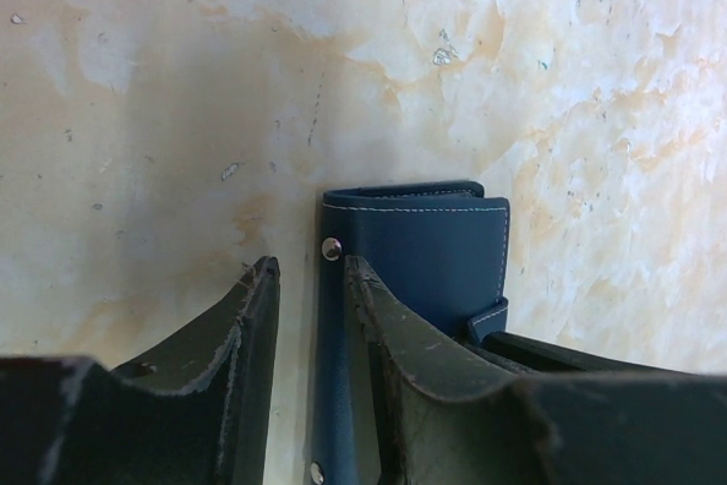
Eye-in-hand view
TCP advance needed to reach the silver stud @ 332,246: 0.4 in
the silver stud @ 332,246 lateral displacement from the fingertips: 0.3 in to the right
